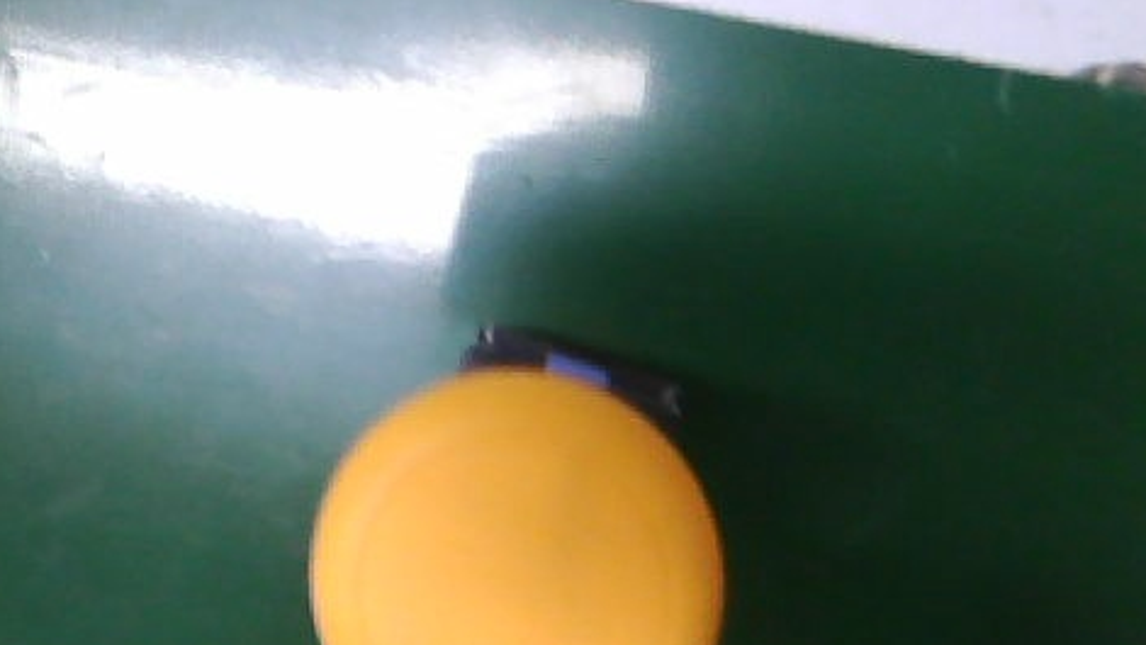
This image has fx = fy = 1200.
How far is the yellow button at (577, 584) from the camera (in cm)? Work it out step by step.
Physical size ≈ 4.1 cm
Endpoints: (312, 584), (721, 584)
Size in pixels = 721 − 312 = 409 px
Distance from the camera = focal length × physical size ÷ size in pixels = 1200 × 4.1 ÷ 409 = 12.0 cm
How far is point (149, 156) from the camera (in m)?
0.18
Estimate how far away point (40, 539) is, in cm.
18.8
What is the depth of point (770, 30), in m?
0.17
